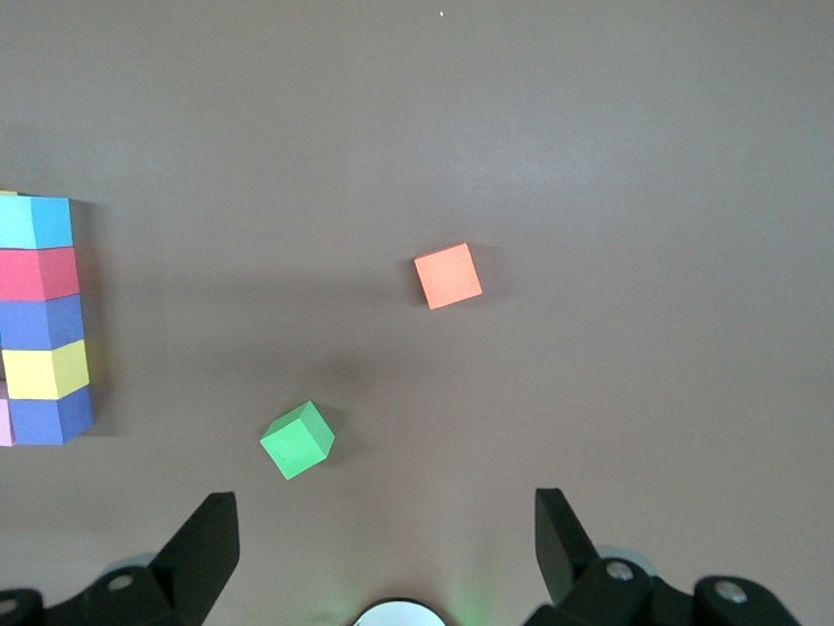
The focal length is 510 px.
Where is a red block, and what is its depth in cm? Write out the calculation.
Position in the image: (33, 274)
Edge pixels: (38, 249), (40, 300)
Span in the image = √((40 − 38)² + (300 − 249)²) = 51 px
Physical span ≈ 5.9 cm
Depth = focal length × physical span ÷ span in the image = 510 × 5.9 ÷ 51 = 59.0 cm
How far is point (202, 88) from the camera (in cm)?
59.1
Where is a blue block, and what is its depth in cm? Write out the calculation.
Position in the image: (50, 325)
Edge pixels: (38, 302), (43, 350)
Span in the image = √((43 − 38)² + (350 − 302)²) = 48 px
Physical span ≈ 5.8 cm
Depth = focal length × physical span ÷ span in the image = 510 × 5.8 ÷ 48 = 61.6 cm
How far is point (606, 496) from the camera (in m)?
0.683
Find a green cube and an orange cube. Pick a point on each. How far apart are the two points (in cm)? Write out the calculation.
Green cube: pixel (300, 437), depth ≈ 61.2 cm
Orange cube: pixel (447, 273), depth ≈ 57.0 cm
Gap in the image plane ≈ 26.4 cm
Depth gap = 61.2 − 57.0 = 4.2 cm
Distance = √(gap in the image plane² + depth gap²) = √(26.4² + 4.2²) = 26.7 cm
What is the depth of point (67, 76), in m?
0.592
